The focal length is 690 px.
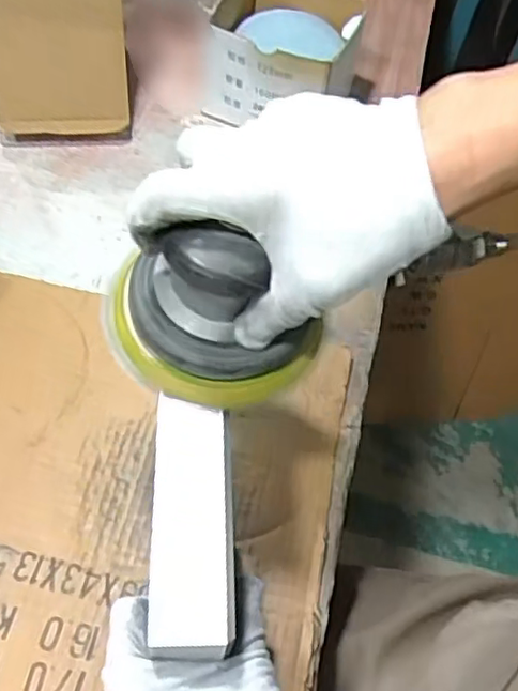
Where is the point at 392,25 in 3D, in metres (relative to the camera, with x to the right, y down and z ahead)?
(0.180, -0.434, 0.971)

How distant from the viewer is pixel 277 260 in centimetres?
29.4

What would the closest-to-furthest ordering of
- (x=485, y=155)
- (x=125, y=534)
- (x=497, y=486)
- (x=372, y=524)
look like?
1. (x=485, y=155)
2. (x=125, y=534)
3. (x=372, y=524)
4. (x=497, y=486)

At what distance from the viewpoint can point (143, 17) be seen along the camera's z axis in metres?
0.877

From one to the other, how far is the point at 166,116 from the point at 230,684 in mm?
622

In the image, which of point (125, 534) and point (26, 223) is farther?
point (26, 223)

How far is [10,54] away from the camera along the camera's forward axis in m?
0.673

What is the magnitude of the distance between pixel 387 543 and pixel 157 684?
100.3cm

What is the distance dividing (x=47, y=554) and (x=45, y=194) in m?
0.365

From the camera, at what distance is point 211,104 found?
744mm

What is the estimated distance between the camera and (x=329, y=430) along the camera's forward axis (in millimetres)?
511

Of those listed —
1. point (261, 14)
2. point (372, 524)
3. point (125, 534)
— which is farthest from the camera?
point (372, 524)

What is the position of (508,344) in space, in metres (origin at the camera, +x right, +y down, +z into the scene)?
(0.489, 0.001, 1.367)

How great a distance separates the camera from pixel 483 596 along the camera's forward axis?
48.8 centimetres

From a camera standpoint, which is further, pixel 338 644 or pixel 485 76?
pixel 338 644

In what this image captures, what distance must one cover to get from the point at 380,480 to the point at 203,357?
1.012 metres

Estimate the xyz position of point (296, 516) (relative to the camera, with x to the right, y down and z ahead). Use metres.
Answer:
(0.026, 0.117, 0.464)

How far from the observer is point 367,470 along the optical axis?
1287mm

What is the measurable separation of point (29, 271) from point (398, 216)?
0.396 metres

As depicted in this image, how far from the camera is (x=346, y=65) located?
84.9cm

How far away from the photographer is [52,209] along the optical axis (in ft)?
2.106

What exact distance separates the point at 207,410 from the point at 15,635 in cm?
18.5

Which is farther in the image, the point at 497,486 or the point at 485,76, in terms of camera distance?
the point at 497,486
